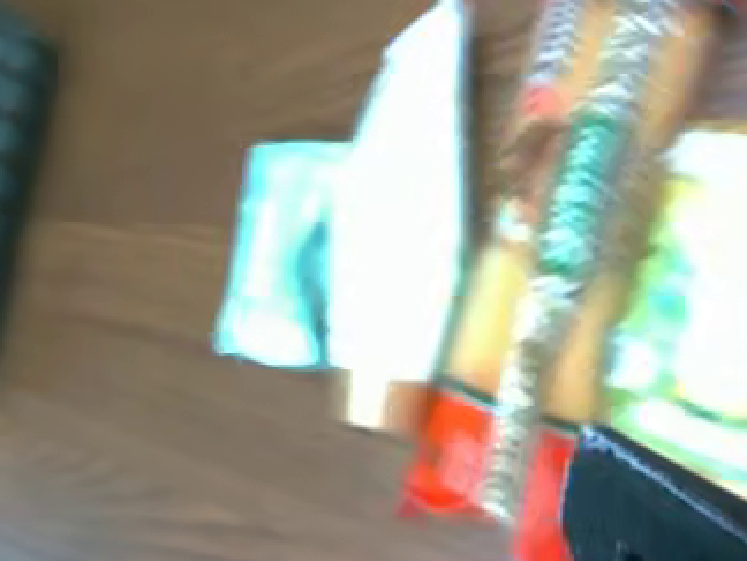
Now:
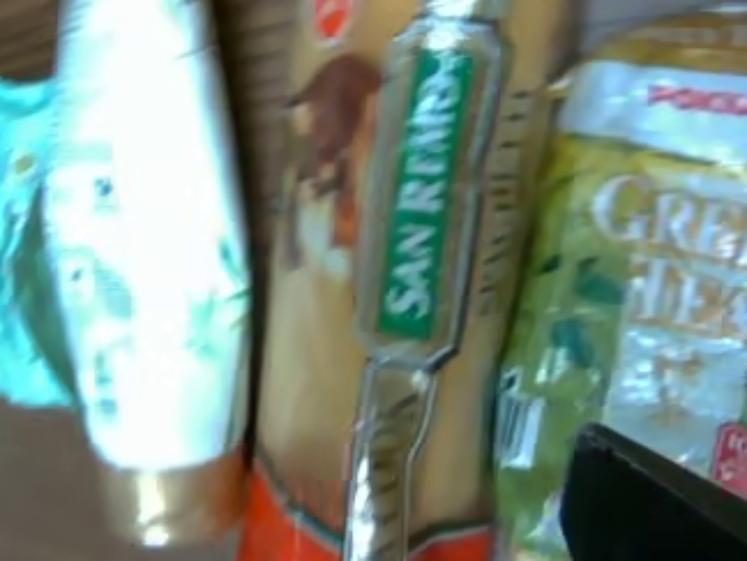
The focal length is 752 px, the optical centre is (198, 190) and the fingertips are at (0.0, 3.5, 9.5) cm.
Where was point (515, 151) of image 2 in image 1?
[640, 179]
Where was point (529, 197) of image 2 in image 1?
[645, 209]
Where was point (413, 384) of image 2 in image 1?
[557, 303]
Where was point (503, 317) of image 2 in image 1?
[622, 280]
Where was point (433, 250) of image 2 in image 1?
[579, 223]
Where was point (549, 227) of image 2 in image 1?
[655, 228]
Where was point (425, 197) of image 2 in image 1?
[577, 193]
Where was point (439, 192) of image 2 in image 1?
[586, 191]
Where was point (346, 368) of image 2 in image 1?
[515, 296]
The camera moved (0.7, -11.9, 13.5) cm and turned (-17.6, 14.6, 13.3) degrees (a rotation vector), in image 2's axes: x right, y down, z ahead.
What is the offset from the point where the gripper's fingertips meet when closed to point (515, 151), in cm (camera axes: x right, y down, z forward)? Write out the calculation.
Same point in image 1: (640, 179)
Lens distortion: small
Without the rotation = (640, 179) rotated by (17.6, -14.6, -13.3) degrees = (393, -124)
Shift in y = -124 - 151 = -275 px
Pixels from centre = -124 - 190 = -314 px
Depth = (focal length * move down - pixels from centre * move ahead) / shift = (752 * (-11.9) - (-314) * 13.5) / (-275) = (-8948.8 - (-4239)) / (-275) = -4709.8 / (-275) = 17.1 cm
Right of the camera = (x - centre x) * depth / focal length = (515 - 198) * 17.1 / 752 = 7.2 cm
Down from the camera = (y - centre y) * depth / focal length = (151 - 190) * 17.1 / 752 = -0.9 cm
Offset = (right, down, depth) - fingertips = (7.2, -0.9, 17.1) - (0.0, 3.5, 9.5) = (7.2, -4.4, 7.6) cm
Between the fingers? no
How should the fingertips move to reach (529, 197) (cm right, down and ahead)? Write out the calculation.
Same point in image 1: (645, 209)
Lens distortion: small
Without the rotation = (645, 209) rotated by (17.6, -14.6, -13.3) degrees = (400, -95)
Shift in y = -95 - 197 = -292 px
Pixels from centre = -95 - 190 = -285 px
Depth = (focal length * move down - pixels from centre * move ahead) / shift = (752 * (-11.9) - (-285) * 13.5) / (-292) = (-8948.8 - (-3847.5)) / (-292) = -5101.3 / (-292) = 17.5 cm
Right of the camera = (x - centre x) * depth / focal length = (529 - 198) * 17.5 / 752 = 7.7 cm
Down from the camera = (y - centre y) * depth / focal length = (197 - 190) * 17.5 / 752 = 0.2 cm
Offset = (right, down, depth) - fingertips = (7.7, 0.2, 17.5) - (0.0, 3.5, 9.5) = (7.7, -3.3, 8.0) cm
Between the fingers? no
